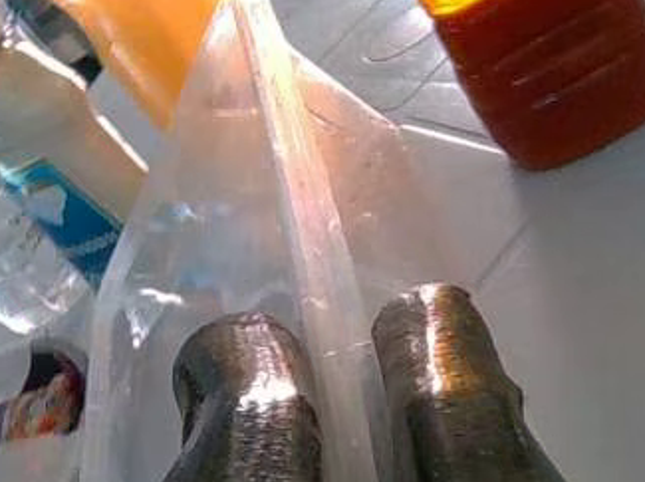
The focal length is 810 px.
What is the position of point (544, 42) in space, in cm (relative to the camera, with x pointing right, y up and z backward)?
(6.3, 5.6, -23.8)

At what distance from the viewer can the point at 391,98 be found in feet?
1.177

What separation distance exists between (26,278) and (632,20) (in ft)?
0.925

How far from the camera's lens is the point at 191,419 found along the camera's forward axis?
0.254 feet

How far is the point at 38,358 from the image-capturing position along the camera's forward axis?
0.999 feet

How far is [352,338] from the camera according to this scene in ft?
0.299

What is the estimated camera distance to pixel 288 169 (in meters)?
0.113

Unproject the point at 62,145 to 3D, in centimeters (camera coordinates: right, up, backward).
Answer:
(-9.6, 3.5, -29.6)

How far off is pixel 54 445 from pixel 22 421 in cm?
2.9

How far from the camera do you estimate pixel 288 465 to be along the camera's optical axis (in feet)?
0.215

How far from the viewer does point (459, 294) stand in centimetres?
9.5

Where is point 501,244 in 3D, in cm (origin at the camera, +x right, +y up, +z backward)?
(5.2, -0.2, -24.1)

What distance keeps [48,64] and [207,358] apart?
24.0 cm

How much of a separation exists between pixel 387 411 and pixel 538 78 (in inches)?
7.19

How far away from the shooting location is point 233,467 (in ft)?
0.211

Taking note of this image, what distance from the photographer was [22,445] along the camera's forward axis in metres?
0.257

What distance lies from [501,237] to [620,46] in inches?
2.45

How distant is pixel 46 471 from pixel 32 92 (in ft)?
0.442
